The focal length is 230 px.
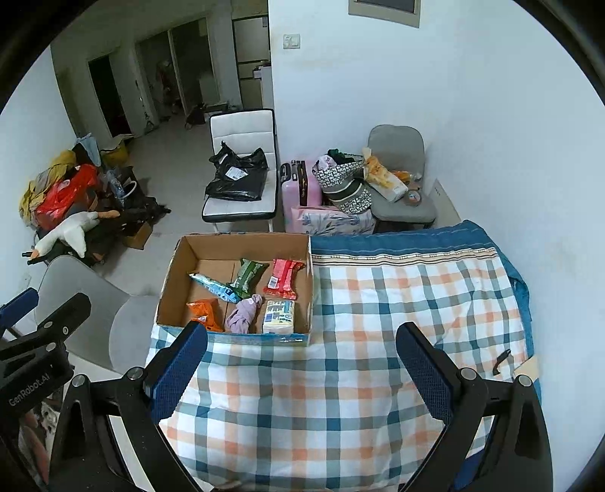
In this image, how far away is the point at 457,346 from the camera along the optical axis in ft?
1.592

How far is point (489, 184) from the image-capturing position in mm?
725

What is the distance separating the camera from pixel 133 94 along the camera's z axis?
105.47 inches

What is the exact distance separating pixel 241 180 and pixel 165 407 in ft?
4.456

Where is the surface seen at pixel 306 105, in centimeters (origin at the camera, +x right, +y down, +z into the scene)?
(3.2, -87.2, 114.3)

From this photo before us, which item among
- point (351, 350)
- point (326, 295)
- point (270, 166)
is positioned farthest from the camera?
point (270, 166)

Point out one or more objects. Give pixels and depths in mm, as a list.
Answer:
- cardboard box [172, 288]: 506 mm
- checked cloth [378, 310]: 557 mm
- pale tissue pack [279, 317]: 471 mm
- green packet [248, 277]: 568 mm
- blue packet [214, 287]: 567 mm
- grey chair [108, 304]: 807 mm

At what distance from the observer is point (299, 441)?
37.1 cm

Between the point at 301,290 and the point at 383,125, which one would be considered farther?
the point at 383,125

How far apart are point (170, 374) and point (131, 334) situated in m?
1.050

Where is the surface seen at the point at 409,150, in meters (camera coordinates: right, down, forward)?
(0.687, -0.674, 1.249)

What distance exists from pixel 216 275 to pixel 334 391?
1.399 ft

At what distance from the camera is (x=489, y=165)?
705 millimetres

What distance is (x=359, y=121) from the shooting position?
1.195 m

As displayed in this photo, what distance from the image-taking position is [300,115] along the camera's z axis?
1.194m

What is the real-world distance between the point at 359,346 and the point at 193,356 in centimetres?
47.9

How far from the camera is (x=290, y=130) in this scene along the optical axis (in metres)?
1.277

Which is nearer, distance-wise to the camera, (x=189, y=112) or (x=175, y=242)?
(x=175, y=242)
